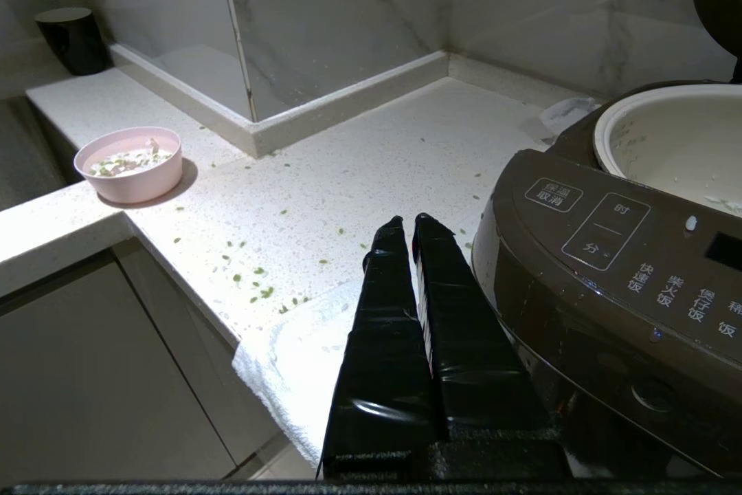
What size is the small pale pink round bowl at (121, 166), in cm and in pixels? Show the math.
Real size ≈ 11.7 cm
Edge pixels: (79, 172), (181, 158)
Size in the image = √((181 − 79)² + (172 − 158)²) = 103 px
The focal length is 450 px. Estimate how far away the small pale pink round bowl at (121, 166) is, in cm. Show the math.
Depth = focal length × real size ÷ size in the image = 450 × 11.7 ÷ 103 = 51.1 cm
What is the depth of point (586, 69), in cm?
65.8
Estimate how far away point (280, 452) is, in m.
1.092
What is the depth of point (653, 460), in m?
0.177
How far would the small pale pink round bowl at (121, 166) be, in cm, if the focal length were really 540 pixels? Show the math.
Depth = focal length × real size ÷ size in the image = 540 × 11.7 ÷ 103 = 61.3 cm
